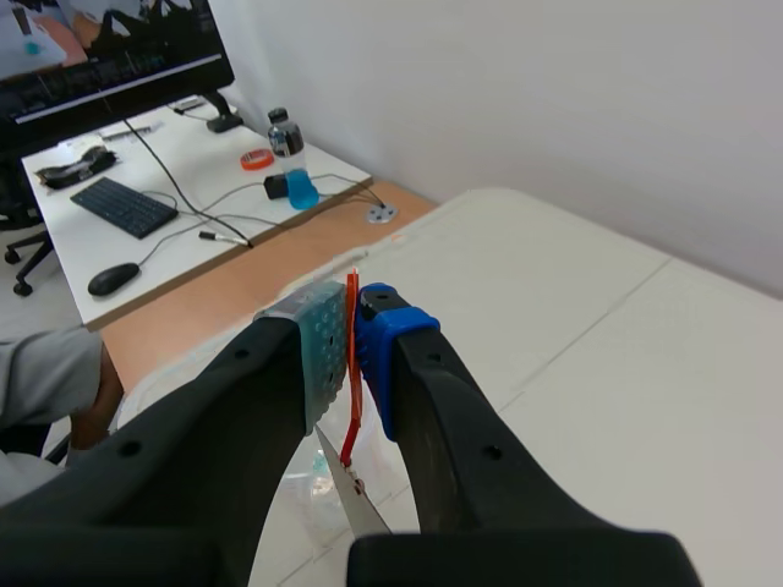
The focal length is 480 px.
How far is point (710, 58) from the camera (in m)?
0.505
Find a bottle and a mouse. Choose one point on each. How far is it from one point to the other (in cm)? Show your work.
Bottle: at (283, 132), depth: about 100.1 cm
Mouse: at (111, 278), depth: about 98.5 cm
Gap in the image plane: about 46.7 cm
Depth gap = 100.1 - 98.5 = 1.6 cm
Distance = sqrt(gap in the image plane^2 + depth gap^2) = sqrt(46.7^2 + 1.6^2) = 46.7 cm
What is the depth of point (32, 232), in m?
2.650
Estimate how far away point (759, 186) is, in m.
0.533
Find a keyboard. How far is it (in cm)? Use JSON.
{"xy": [129, 204], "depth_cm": 124.2}
